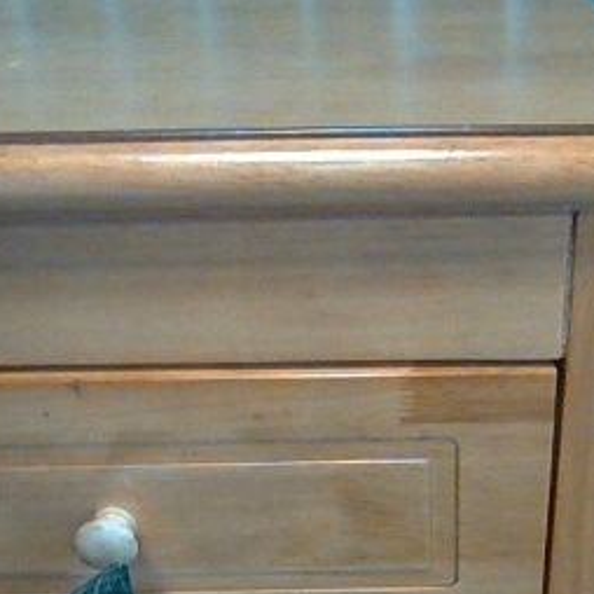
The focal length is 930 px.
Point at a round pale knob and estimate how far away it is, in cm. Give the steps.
Location: (108, 539)
Edges: (76, 539), (136, 539)
Size in the image = 136 - 76 = 60 px
Actual size ~ 2.5 cm
Depth = focal length * actual size / size in the image = 930 * 2.5 / 60 = 38.8 cm
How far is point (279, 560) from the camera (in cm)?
41.1
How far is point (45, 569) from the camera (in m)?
0.412
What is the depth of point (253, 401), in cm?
36.7
